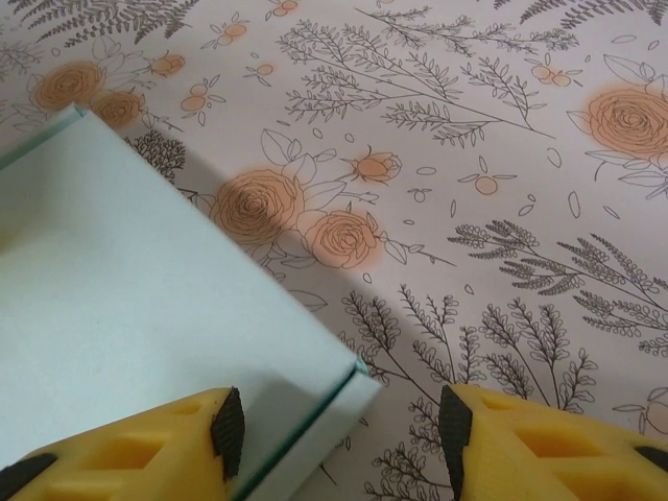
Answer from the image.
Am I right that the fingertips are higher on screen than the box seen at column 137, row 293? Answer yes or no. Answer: No.
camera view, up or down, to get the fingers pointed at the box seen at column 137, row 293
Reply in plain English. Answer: Go up.
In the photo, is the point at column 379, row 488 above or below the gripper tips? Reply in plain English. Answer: In the photo, the point at column 379, row 488 is below the gripper tips.
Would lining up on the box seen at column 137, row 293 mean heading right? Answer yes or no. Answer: no
